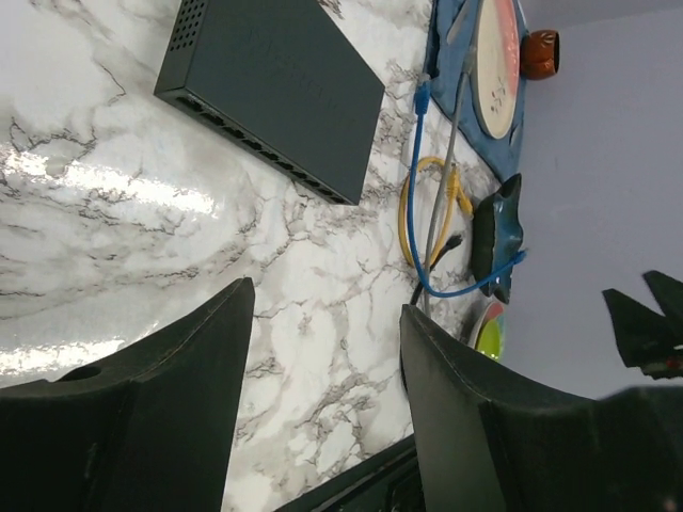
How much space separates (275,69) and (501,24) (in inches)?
20.22

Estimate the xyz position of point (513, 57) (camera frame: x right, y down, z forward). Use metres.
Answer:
(0.269, -0.324, 0.658)

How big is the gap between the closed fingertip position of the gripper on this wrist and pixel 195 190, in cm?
12.1

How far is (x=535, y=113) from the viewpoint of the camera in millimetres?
791

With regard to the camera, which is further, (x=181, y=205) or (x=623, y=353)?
(x=623, y=353)

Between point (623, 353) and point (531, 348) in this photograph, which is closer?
point (623, 353)

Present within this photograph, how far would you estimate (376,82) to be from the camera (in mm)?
316

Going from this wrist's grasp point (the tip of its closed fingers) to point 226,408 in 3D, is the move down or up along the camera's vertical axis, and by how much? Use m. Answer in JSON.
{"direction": "down", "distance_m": 0.022}

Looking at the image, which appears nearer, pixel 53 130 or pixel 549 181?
pixel 53 130

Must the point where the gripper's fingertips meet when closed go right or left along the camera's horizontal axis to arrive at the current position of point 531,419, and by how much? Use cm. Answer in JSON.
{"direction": "right", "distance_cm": 2.7}

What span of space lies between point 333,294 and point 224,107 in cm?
18.1

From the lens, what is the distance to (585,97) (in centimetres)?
74.7

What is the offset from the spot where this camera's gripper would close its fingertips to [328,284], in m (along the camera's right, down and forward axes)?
(-0.007, 0.000, 0.188)

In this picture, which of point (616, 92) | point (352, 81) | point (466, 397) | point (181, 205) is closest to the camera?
point (466, 397)

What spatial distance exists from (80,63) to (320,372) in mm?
258

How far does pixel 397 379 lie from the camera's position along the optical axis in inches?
18.25

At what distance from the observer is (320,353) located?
0.339m

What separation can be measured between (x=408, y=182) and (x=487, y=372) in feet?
1.203

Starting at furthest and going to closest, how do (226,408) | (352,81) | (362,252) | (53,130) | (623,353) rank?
(623,353)
(362,252)
(352,81)
(53,130)
(226,408)

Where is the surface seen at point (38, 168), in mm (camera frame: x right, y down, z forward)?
(-122, -37, 165)

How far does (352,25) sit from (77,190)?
247 millimetres

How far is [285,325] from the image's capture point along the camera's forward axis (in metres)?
0.299

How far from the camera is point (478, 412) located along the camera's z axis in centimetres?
6.4

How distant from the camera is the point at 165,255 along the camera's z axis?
215mm

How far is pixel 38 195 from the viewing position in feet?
0.544

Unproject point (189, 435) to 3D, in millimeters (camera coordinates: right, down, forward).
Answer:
(-33, 38, 89)

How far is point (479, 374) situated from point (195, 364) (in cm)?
6.2
